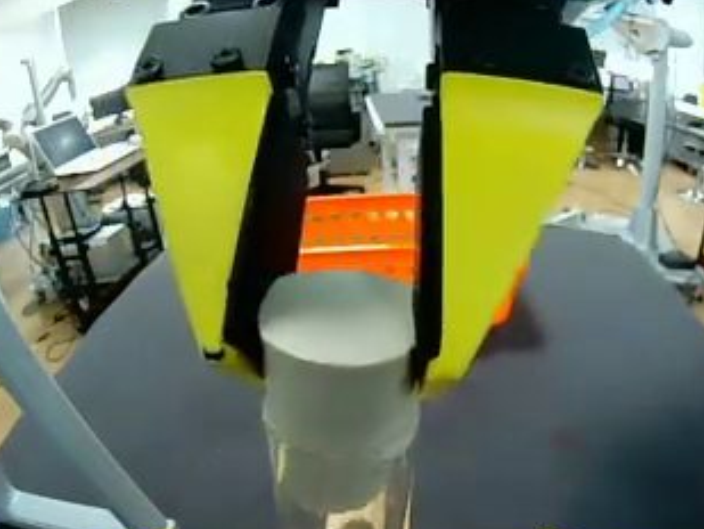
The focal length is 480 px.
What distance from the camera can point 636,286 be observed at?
1.644 ft

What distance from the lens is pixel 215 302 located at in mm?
90

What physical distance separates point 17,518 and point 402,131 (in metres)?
1.590

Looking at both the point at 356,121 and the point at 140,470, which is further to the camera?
the point at 356,121

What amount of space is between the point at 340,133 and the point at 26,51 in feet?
15.033

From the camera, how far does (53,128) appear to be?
6.116 ft

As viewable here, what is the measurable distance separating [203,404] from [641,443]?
0.344 m

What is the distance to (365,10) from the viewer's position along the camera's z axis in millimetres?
4544

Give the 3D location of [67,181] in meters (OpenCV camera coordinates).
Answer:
(-1.143, -0.391, 1.716)

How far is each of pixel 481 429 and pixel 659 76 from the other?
2.260 meters

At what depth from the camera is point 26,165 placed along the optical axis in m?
2.729

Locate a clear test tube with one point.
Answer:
(342,500)

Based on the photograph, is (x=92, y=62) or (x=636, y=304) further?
(x=92, y=62)

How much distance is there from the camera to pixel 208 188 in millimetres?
90

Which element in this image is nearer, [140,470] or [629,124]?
[140,470]

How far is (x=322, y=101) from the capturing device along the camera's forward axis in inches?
122.80

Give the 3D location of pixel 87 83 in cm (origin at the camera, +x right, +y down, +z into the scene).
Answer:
(-328.2, -247.1, 521.8)

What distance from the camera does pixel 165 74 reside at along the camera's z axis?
93 mm
